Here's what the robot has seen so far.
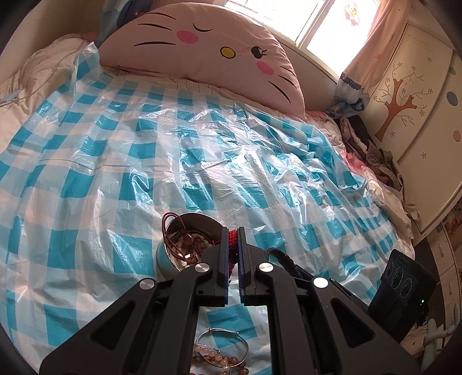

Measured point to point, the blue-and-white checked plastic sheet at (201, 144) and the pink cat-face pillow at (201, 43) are 53.7 cm apart.
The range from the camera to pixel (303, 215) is 37.1 cm.
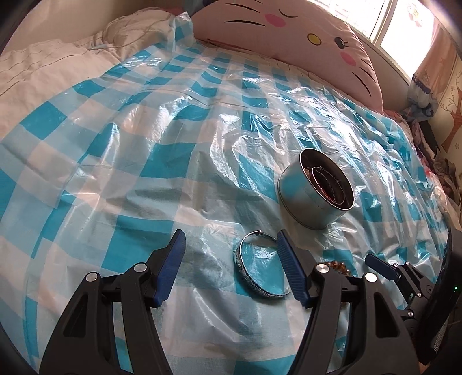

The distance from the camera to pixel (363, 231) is 21.7 cm.
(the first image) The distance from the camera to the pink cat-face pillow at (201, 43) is 57.4 cm.
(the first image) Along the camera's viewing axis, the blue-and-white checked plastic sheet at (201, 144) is 42.9 cm out.
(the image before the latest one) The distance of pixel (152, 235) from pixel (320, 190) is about 45.7 cm.
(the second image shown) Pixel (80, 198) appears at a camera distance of 12.7 cm.
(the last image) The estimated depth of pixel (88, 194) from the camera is 13.7 cm.
